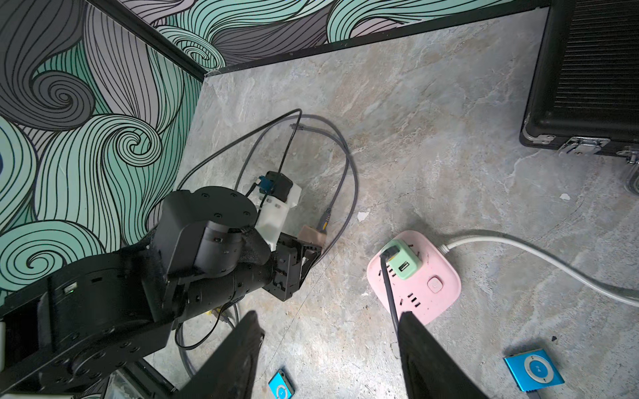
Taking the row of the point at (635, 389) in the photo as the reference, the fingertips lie above it.
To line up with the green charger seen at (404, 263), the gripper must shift right.
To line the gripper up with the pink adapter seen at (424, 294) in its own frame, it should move 12.1cm right and 13.6cm down.
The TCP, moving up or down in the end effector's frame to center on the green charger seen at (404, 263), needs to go 8.8cm down.
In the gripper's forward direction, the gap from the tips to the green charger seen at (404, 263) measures 13.4cm.
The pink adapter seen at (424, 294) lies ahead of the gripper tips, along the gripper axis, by 13.7cm.
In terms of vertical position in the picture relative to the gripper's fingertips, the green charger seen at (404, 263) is further up.
